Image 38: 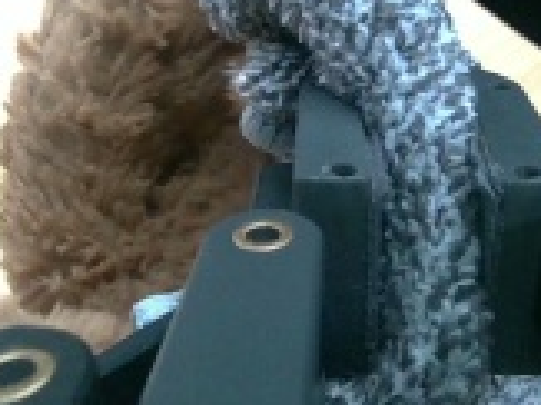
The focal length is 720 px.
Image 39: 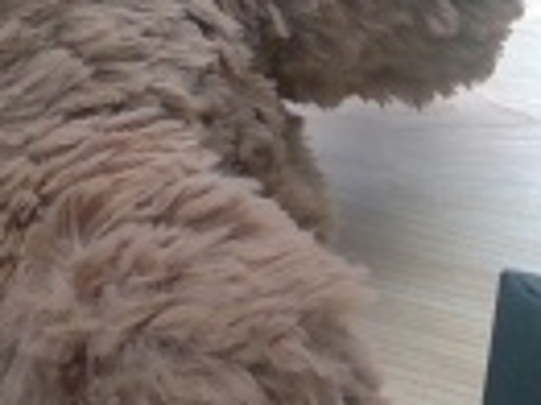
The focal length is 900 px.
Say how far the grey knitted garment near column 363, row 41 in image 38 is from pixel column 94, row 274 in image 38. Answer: Around 9.9 cm, point to point.
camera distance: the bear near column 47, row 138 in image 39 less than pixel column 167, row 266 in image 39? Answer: No
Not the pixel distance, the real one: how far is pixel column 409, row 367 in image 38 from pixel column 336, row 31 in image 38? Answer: Roughly 4.5 cm.
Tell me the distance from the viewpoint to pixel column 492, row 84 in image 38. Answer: The depth is 10.3 cm.
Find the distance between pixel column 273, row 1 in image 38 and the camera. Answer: Approximately 10.3 cm.
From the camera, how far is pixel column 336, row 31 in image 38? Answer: Depth: 9.7 cm.
